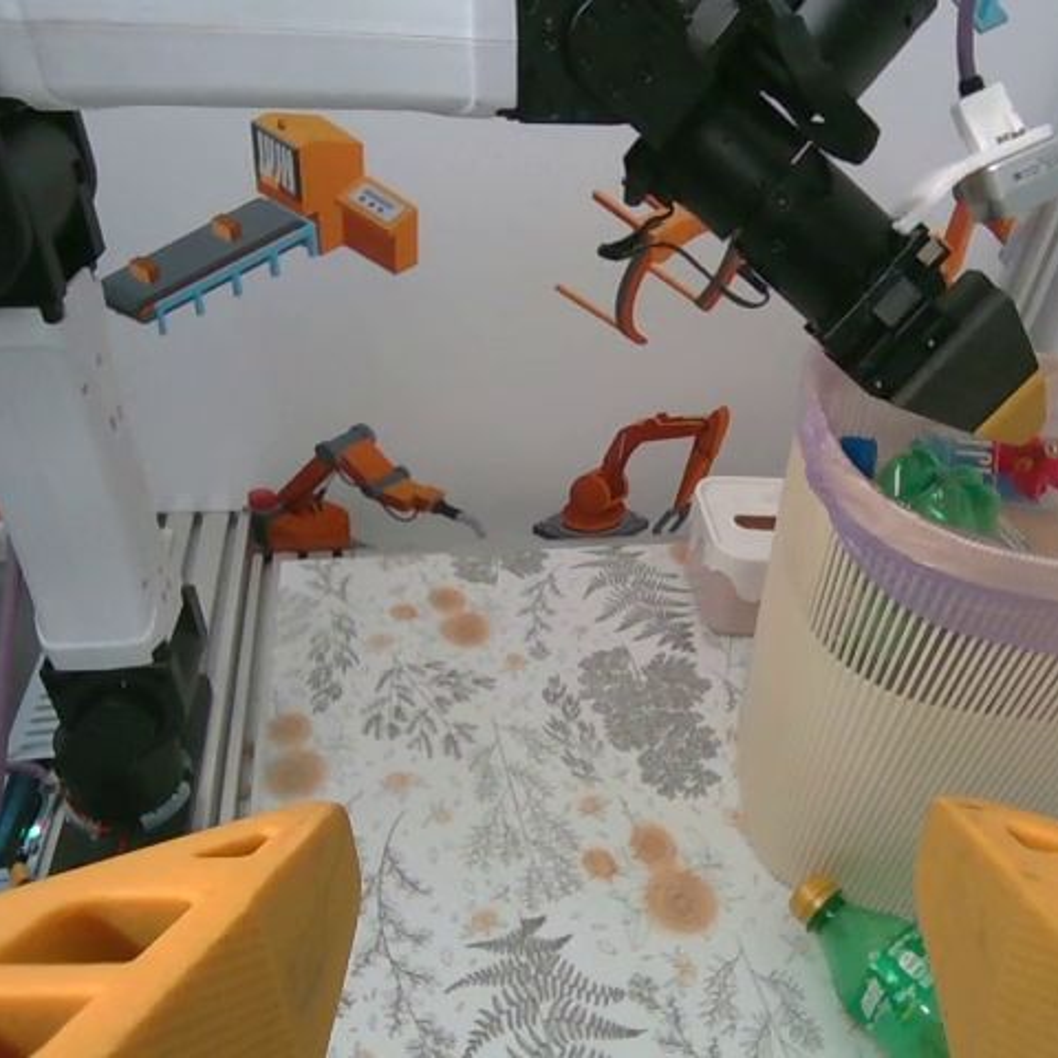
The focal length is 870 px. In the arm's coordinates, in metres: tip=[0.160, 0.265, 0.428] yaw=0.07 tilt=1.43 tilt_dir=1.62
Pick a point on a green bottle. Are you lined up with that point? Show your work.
Green bottle: pixel (882, 979)
Where the gripper would land if lowered vertically: below the picture
Gap right in the picture ≈ 0.193 m
Gap up in the picture ≈ 0.188 m
Picture right, in the arm's axes = (cos(yaw), sin(yaw)) = (cos(0.07), sin(0.07)) = (0.998, 0.070)
Picture up, in the arm's axes = (-sin(yaw), cos(yaw)) = (-0.070, 0.998)
Move = gap right × picture right + gap up × picture up = 0.193 × (0.998, 0.070) + 0.188 × (-0.070, 0.998) = (0.179, 0.201) m
Target = tip + move = (0.160, 0.265) + (0.179, 0.201) = (0.339, 0.466) m
Distance to move = √(0.179² + 0.201²) = 0.269 m
Lined up (within 0.02 m)? 0.269 ≥ 0.02, so no
